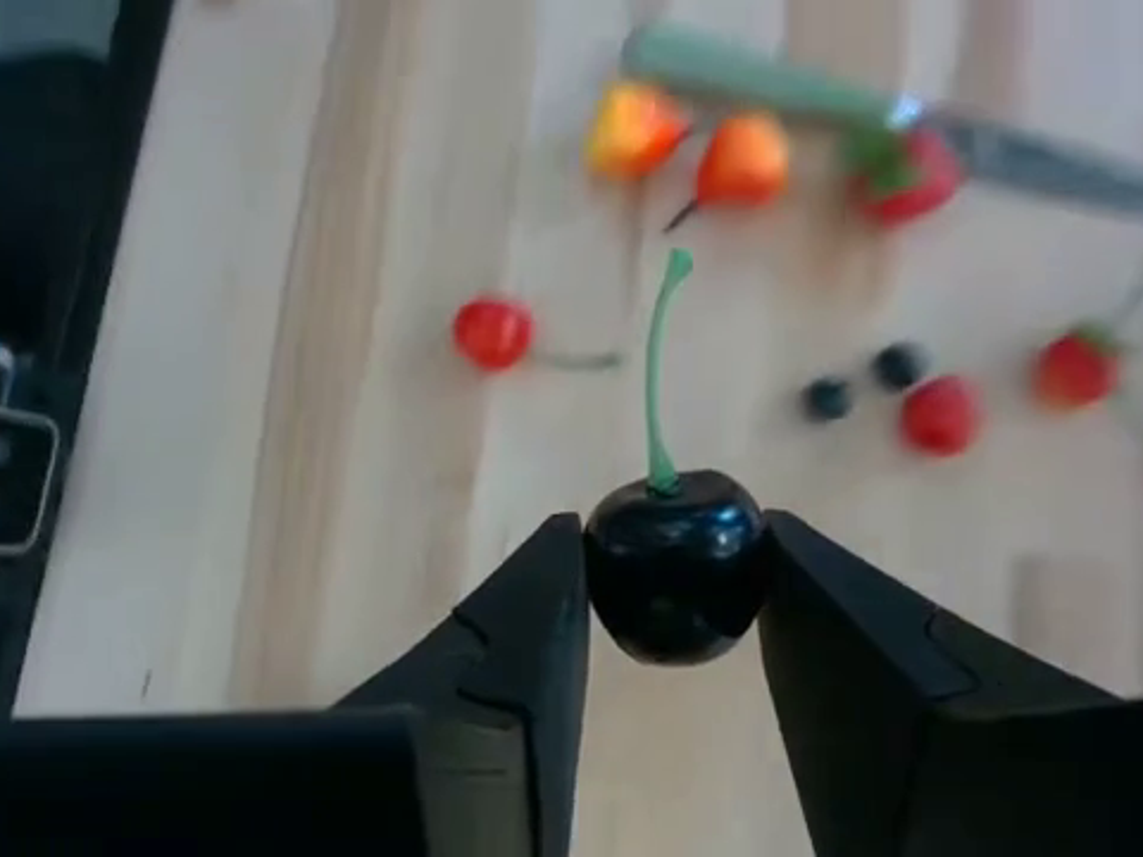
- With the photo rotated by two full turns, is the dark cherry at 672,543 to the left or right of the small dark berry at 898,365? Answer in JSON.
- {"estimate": "left"}
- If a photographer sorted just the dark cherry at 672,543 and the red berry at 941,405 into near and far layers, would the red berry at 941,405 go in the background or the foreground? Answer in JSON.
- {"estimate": "the background"}
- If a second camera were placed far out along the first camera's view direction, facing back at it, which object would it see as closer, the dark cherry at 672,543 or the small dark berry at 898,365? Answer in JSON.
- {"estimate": "the small dark berry"}
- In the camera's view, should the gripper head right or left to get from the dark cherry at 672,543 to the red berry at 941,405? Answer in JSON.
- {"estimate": "right"}
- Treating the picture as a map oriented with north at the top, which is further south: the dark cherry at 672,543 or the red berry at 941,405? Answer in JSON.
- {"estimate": "the dark cherry"}
